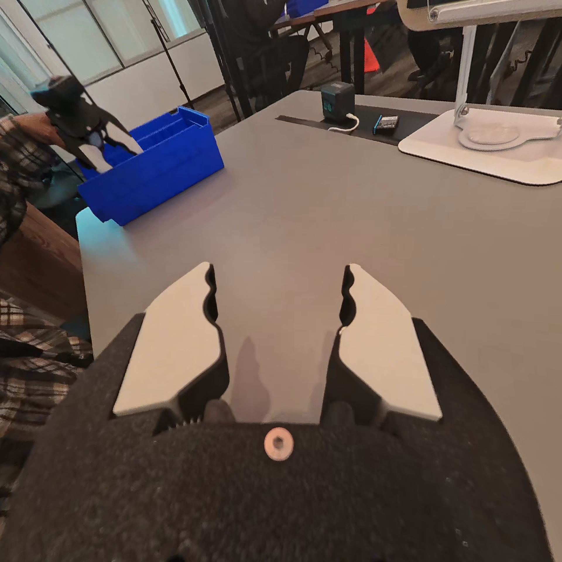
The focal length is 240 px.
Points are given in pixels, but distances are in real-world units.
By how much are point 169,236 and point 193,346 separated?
0.414 m

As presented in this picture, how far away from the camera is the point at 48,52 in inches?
122.61

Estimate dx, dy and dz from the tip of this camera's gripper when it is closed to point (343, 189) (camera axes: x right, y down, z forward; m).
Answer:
(0.102, -0.140, 0.242)

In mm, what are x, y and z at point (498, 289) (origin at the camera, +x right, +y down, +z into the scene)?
(211, 8, 228)

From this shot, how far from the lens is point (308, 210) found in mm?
378

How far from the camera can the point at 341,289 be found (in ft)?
0.892

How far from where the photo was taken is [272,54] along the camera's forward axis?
6.584ft

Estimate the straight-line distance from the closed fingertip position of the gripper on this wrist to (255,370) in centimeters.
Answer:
14.3

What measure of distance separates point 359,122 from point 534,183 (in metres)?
0.348

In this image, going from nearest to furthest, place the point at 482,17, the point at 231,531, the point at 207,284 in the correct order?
the point at 231,531
the point at 207,284
the point at 482,17

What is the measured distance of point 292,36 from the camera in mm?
2022

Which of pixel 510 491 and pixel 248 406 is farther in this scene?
pixel 248 406

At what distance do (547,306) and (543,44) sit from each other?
1928mm

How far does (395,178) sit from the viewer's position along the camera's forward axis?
0.369 m

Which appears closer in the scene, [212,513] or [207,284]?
[212,513]

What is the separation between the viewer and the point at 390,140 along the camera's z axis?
1.440 feet

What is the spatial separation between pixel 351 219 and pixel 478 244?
0.150 metres

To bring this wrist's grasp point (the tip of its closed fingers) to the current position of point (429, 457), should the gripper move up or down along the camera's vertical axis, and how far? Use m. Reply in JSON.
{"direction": "down", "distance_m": 0.047}

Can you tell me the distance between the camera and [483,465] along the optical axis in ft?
0.164

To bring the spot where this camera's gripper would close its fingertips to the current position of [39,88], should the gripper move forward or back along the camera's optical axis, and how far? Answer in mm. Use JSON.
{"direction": "forward", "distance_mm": 217}

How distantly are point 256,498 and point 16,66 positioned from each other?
518.8cm

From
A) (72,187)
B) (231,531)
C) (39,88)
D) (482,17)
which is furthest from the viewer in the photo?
(72,187)

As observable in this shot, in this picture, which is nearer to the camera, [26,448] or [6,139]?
[26,448]

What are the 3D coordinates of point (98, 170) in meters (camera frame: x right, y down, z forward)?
(-0.349, -0.212, 0.452)

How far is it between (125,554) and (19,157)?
66.0 cm

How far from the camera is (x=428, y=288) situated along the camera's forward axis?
0.247m

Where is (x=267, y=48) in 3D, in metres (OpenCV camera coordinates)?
(-0.113, -1.925, 1.952)
